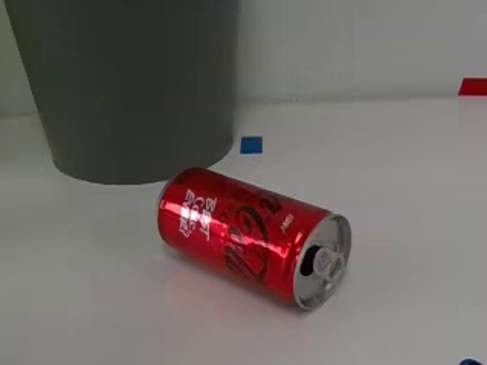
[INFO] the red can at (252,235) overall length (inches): 4.5
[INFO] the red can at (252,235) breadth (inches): 2.0
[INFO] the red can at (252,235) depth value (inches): 12.3
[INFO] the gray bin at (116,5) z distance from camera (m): 0.391
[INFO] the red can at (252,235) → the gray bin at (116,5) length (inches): 7.4
